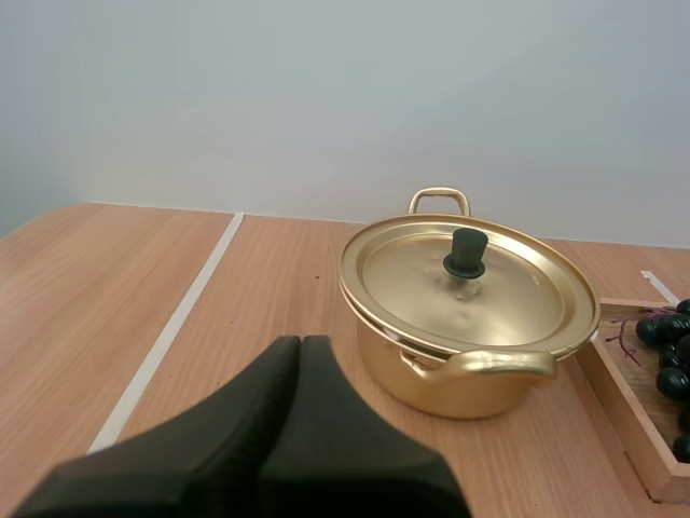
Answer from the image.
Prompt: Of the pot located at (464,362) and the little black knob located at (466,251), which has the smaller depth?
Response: Closer: the pot

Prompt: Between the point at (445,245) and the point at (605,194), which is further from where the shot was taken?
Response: It would be the point at (605,194).

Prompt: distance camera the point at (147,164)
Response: Somewhere near 48.0 cm.

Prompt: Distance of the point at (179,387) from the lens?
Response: Depth: 28.2 cm.

